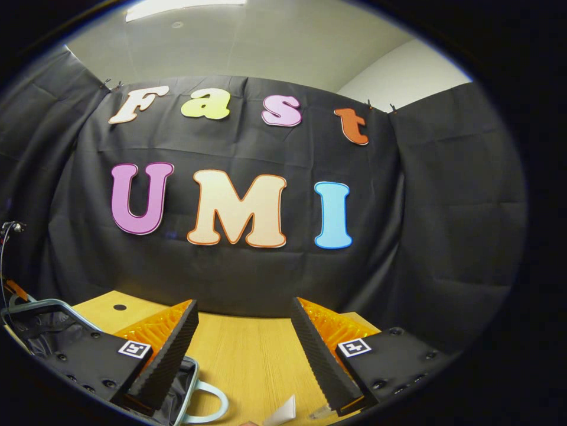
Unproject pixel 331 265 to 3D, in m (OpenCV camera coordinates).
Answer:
(0.216, 0.254, 0.775)

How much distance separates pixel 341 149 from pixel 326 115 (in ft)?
0.793

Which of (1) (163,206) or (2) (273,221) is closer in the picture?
(1) (163,206)

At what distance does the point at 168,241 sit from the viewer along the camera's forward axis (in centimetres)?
60.2

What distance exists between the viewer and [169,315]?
10.2 cm

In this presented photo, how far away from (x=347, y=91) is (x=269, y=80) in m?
1.579

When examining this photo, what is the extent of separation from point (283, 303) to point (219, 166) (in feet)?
2.276

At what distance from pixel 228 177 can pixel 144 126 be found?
0.524m

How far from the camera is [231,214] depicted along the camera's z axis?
687 mm

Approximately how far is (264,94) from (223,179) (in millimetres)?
596

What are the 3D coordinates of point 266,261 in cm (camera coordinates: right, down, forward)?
(-6.3, 21.3, 70.7)

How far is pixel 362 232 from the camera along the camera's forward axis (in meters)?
0.831

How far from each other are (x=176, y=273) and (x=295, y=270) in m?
0.474

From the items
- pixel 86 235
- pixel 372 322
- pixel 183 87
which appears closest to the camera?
pixel 86 235

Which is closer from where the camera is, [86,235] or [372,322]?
[86,235]

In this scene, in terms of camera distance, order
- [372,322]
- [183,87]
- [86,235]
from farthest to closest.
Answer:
[372,322] > [183,87] > [86,235]

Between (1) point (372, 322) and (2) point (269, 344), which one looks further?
(1) point (372, 322)

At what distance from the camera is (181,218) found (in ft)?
2.048

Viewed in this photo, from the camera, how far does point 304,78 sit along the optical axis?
73.26 inches

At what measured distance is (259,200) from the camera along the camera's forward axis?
0.734 m

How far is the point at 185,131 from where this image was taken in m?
0.676

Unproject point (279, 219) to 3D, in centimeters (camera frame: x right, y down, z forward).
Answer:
(-1.7, 3.0, 74.8)

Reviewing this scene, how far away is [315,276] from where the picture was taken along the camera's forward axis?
75.3 cm
